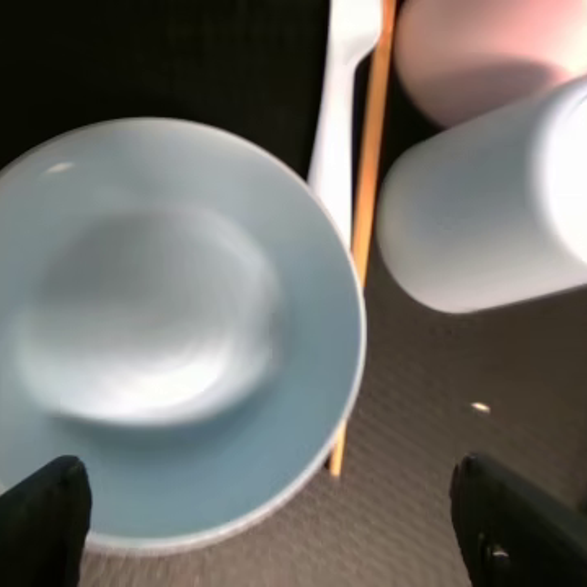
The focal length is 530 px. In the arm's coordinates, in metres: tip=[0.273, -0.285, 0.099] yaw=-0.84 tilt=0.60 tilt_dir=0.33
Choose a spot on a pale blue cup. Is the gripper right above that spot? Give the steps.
Pale blue cup: at (144, 335)
Where the gripper would land: (197, 411)
Gap right in the picture ≈ -0.020 m
Gap up in the picture ≈ 0.027 m
Picture right, in the arm's axes = (cos(yaw), sin(yaw)) = (cos(-0.84), sin(-0.84)) = (0.667, -0.745)
Picture up, in the arm's axes = (-sin(yaw), cos(yaw)) = (0.745, 0.667)
Move = gap right * picture right + gap up * picture up = -0.020 * (0.667, -0.745) + 0.027 * (0.745, 0.667) = (0.007, 0.033) m
Goal = tip + move = (0.273, -0.285) + (0.007, 0.033) = (0.280, -0.252) m
Length of the move = sqrt(0.007^2 + 0.033^2) = 0.034 m
Lined up (within 0.02 m)? 0.034 >= 0.02, so no
